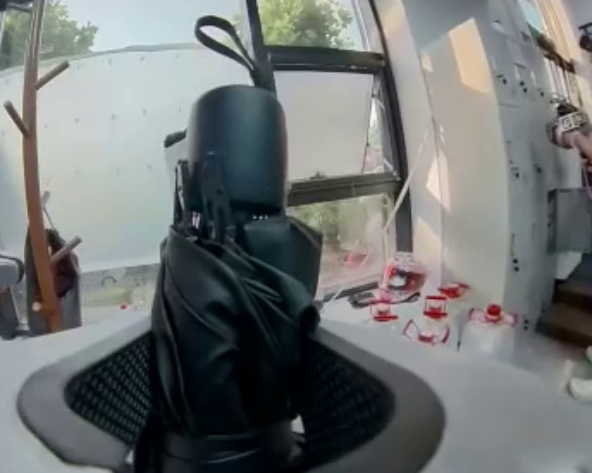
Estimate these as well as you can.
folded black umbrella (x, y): <231, 257>
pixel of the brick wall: Not in the image.
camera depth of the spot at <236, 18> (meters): 1.2
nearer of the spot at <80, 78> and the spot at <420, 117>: spot at <80, 78>
